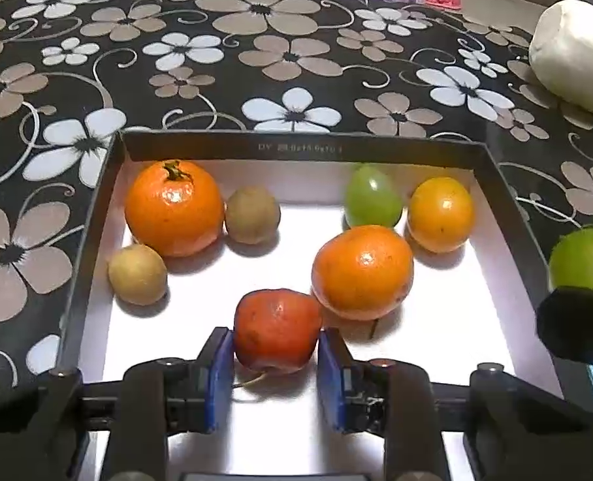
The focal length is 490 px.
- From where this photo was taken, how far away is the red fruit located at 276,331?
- about 149 millimetres
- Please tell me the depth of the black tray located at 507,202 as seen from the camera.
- about 206 millimetres
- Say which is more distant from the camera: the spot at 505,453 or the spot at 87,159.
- the spot at 87,159
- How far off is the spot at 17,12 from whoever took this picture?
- about 357 millimetres
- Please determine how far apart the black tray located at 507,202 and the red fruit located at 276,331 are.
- about 124 millimetres
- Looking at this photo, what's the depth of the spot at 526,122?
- about 331 millimetres
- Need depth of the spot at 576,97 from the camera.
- about 346 millimetres
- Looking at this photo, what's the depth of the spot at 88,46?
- about 324 millimetres
